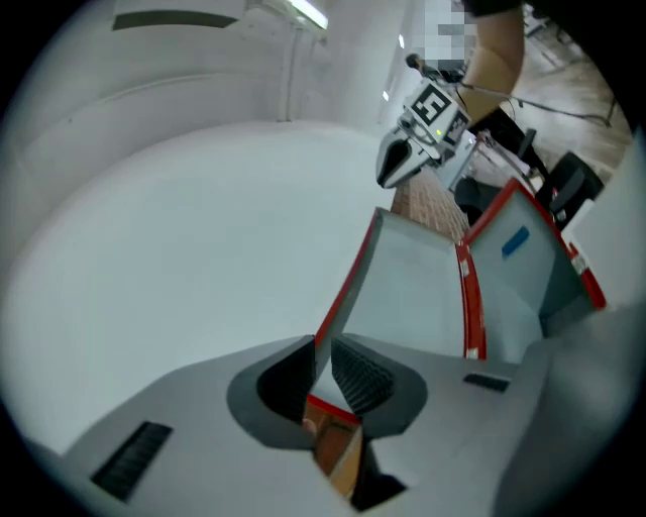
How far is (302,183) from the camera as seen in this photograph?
1.392ft

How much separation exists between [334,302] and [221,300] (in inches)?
6.11

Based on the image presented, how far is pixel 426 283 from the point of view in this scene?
236 mm

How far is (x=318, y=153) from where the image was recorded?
669 mm

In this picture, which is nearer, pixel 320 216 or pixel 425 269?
pixel 425 269

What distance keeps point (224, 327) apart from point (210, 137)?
124.0cm

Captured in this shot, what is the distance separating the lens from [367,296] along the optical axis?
0.689 ft

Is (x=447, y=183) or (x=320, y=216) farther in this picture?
(x=447, y=183)

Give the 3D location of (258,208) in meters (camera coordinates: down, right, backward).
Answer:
(-0.109, -0.142, -0.314)

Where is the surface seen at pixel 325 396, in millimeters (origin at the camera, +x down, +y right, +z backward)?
(141, 2, -123)

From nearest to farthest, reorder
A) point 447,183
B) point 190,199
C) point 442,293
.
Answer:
point 442,293, point 190,199, point 447,183

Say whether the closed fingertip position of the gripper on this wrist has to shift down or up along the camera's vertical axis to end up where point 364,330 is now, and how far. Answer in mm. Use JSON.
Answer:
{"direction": "down", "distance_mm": 39}

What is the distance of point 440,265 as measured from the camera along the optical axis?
0.874 feet

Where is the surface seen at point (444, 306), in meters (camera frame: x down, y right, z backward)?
(0.082, 0.204, -0.209)

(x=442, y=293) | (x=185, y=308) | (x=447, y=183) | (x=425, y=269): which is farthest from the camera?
(x=447, y=183)

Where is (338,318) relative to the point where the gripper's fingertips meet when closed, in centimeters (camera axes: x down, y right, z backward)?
(2.4, 1.2, -7.5)

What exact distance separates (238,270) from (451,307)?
355 millimetres

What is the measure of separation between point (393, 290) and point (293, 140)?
997 mm

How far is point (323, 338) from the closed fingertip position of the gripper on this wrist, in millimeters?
65

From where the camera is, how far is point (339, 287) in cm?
23.1

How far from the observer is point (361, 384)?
7.0 centimetres

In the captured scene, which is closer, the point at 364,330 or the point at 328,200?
the point at 364,330

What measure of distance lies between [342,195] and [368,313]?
0.340 m

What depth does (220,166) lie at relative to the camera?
434 mm

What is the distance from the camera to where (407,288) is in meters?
0.227

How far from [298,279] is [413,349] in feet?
0.606

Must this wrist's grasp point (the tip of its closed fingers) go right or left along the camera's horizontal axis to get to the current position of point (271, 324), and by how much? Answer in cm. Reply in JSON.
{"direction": "left", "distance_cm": 7.4}
